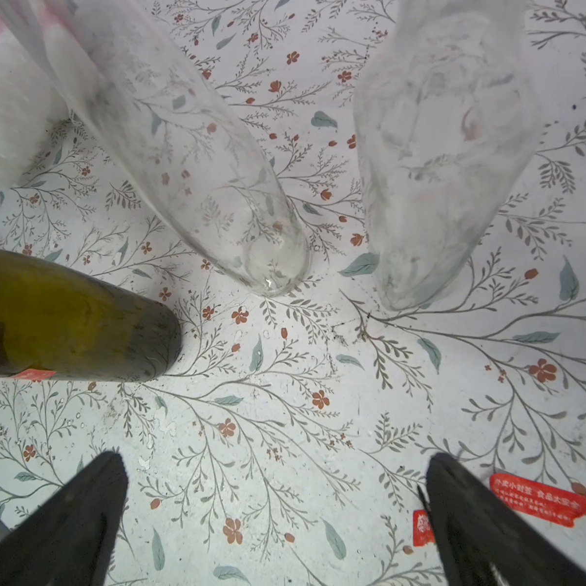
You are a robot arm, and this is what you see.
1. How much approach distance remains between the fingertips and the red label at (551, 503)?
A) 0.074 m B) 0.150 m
A
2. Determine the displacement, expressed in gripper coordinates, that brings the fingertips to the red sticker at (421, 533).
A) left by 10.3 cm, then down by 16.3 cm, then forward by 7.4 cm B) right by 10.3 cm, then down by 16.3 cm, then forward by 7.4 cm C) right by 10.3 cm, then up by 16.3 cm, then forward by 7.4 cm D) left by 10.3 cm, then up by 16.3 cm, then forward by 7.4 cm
B
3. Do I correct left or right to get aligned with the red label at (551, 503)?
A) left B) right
B
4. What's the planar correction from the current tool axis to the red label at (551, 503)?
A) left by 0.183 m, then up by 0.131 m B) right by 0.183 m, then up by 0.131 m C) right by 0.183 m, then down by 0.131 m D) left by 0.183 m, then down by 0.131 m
C
